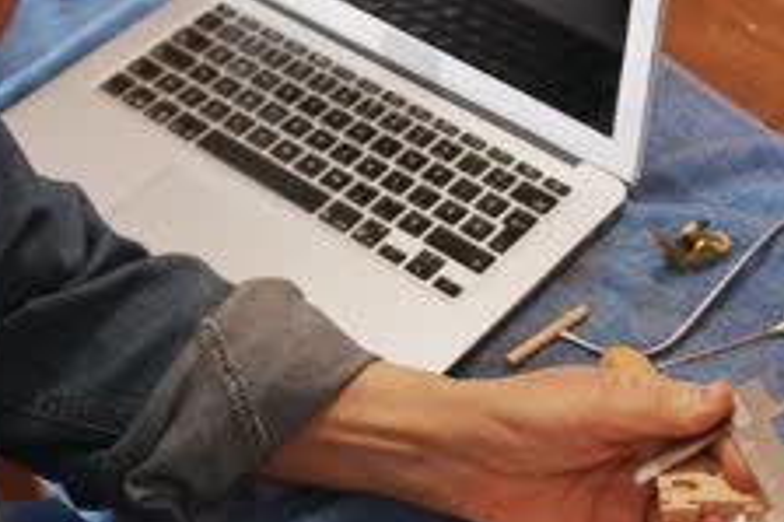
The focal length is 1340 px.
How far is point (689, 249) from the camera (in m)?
0.850
